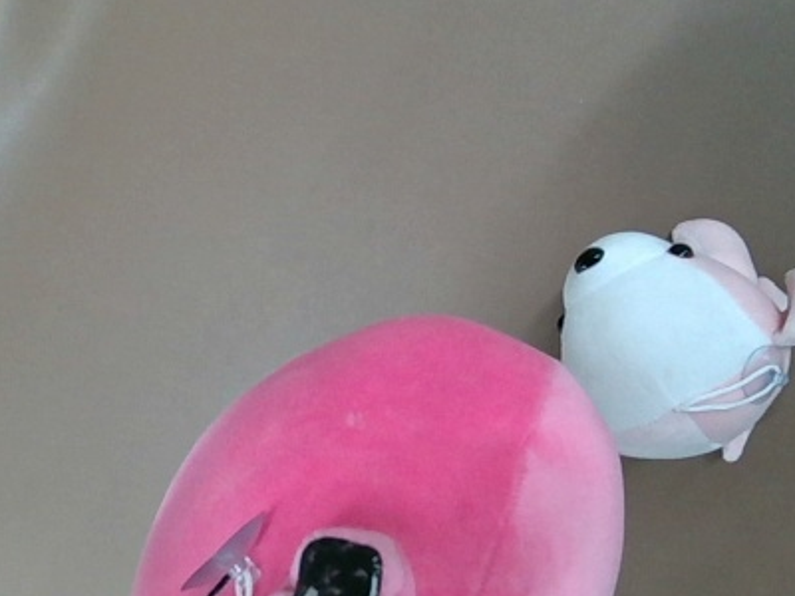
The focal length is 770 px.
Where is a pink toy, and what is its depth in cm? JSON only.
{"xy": [676, 334], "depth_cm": 33.5}
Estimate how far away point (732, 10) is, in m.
0.415
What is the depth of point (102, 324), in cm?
62.5
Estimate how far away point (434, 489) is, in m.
0.175
